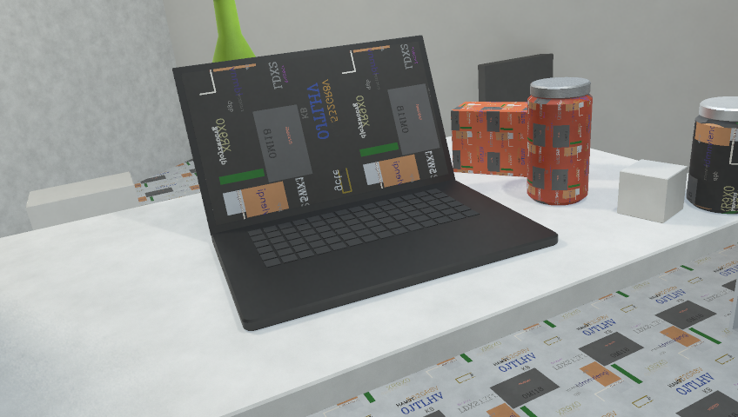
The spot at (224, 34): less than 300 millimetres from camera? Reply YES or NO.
NO
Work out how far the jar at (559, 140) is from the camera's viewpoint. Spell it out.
Six hundred eighty-nine millimetres
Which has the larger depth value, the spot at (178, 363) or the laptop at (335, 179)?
The laptop at (335, 179)
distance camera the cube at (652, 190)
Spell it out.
Six hundred forty-five millimetres
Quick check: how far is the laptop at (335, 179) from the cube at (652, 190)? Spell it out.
Three hundred eighty-five millimetres
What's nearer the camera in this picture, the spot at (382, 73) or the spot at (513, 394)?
The spot at (382, 73)
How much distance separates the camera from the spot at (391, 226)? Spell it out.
Six hundred eighty millimetres
